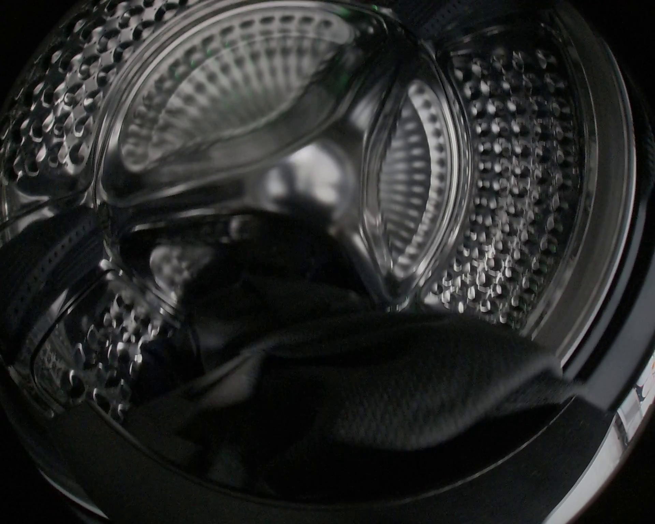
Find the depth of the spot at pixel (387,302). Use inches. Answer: It's roughly 10.6 inches from the lens.
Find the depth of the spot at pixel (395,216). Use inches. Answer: It's roughly 8.1 inches from the lens.
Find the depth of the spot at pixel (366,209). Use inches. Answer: It's roughly 7.0 inches from the lens.
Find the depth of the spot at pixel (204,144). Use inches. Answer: It's roughly 4.5 inches from the lens.
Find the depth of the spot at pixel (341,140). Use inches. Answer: It's roughly 5.4 inches from the lens.
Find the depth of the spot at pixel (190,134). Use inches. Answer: It's roughly 4.3 inches from the lens.
